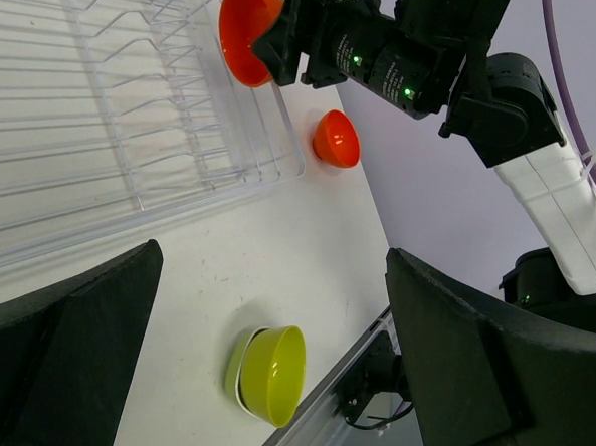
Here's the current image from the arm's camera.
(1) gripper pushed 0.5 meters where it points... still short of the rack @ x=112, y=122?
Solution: no
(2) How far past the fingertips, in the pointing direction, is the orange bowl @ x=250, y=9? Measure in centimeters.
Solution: 36.4
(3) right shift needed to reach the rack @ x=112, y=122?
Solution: no
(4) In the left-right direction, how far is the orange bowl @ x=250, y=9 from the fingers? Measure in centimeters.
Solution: 4.0 to the left
